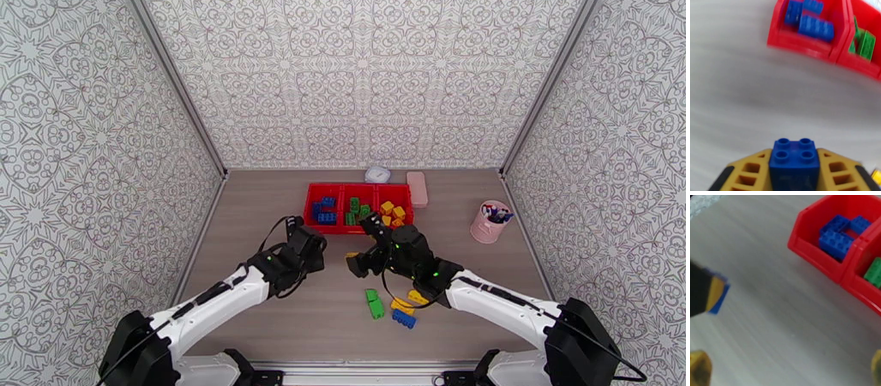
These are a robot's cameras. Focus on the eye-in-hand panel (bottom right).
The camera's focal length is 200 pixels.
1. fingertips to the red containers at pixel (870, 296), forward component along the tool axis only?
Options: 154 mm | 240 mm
154 mm
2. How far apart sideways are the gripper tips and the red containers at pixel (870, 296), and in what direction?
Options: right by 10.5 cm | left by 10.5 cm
right by 10.5 cm
